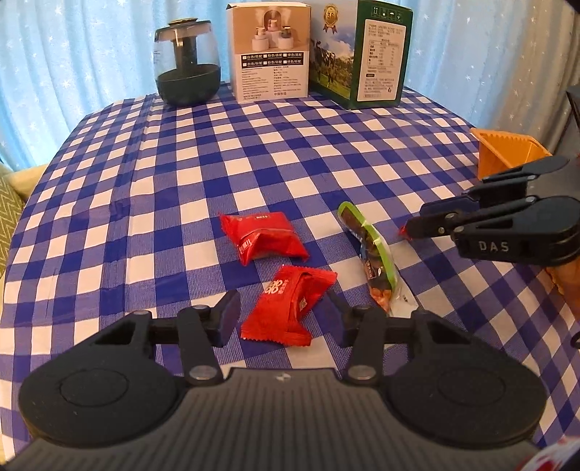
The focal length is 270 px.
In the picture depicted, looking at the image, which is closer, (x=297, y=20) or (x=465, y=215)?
(x=465, y=215)

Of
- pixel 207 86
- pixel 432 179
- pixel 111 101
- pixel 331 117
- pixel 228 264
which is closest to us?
pixel 228 264

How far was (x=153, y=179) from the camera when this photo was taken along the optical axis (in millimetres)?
289

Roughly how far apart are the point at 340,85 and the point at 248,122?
0.183 metres

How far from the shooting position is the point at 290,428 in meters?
0.043

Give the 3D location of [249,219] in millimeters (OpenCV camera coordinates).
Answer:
(-26, -8, 209)

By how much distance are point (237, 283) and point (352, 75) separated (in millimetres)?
379

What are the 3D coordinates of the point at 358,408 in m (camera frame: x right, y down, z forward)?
(0.016, 0.039, 0.047)

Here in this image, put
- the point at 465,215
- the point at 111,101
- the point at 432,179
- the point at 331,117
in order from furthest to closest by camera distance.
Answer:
the point at 111,101, the point at 331,117, the point at 432,179, the point at 465,215

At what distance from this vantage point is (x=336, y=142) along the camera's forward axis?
1.140 ft

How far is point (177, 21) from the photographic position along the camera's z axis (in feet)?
1.158

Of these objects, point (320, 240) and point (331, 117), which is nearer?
point (320, 240)

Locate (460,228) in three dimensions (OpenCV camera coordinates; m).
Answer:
(0.111, -0.001, 0.143)

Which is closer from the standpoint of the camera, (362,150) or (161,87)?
(362,150)

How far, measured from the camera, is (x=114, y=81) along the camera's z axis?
2.069 feet

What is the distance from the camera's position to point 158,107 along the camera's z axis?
18.06 inches

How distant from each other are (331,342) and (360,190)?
0.171 meters

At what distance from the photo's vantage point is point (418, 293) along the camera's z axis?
20.1 cm

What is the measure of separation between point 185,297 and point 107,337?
0.422 ft

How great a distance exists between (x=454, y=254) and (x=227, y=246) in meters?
0.218

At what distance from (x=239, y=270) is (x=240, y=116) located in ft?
0.942

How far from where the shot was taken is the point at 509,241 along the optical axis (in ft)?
0.349

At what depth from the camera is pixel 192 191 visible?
27.7 cm
